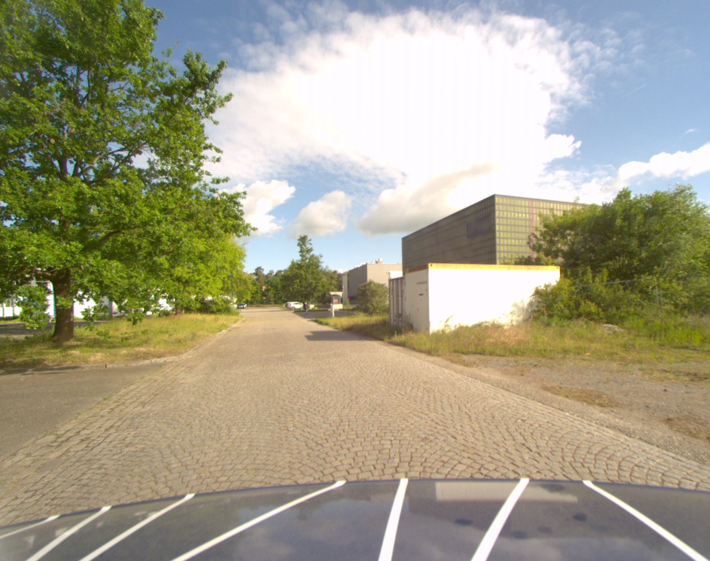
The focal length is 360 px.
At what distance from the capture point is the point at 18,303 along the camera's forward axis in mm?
8166

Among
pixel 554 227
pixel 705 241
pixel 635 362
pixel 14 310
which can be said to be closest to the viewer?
pixel 635 362

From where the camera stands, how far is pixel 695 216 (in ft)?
45.4

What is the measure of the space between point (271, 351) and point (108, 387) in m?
4.95

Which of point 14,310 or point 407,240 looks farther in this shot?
point 407,240

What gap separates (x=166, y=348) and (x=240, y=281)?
84.9 ft

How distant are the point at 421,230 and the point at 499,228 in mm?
16519

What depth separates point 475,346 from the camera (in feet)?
33.1

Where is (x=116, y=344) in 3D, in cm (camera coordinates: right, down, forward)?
(-779, 220, 1309)

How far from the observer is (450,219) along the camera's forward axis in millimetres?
37871

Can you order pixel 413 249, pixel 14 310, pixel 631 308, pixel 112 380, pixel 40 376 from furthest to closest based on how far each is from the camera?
1. pixel 413 249
2. pixel 631 308
3. pixel 40 376
4. pixel 112 380
5. pixel 14 310

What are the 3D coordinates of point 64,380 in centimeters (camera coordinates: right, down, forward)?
(-659, 234, 919)

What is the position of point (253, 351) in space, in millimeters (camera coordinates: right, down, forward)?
(-3348, 2493, 12802)

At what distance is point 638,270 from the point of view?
568 inches

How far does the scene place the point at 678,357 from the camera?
300 inches

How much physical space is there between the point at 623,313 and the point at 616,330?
68.0 inches

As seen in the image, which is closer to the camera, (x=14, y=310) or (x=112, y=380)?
(x=14, y=310)

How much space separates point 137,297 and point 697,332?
16.5m

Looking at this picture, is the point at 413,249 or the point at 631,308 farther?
the point at 413,249

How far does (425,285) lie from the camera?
13.1 m

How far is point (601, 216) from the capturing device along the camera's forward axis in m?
17.1

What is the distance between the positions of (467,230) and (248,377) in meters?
30.1

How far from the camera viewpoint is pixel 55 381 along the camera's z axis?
9091mm
